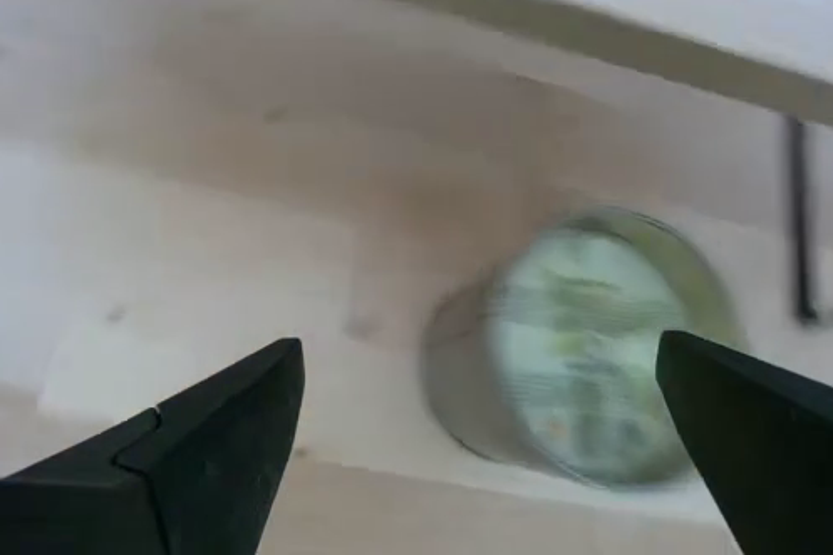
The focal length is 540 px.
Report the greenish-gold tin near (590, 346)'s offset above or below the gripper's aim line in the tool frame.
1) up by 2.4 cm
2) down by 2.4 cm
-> 2
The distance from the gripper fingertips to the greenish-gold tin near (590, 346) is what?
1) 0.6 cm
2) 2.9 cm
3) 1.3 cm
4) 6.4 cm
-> 4
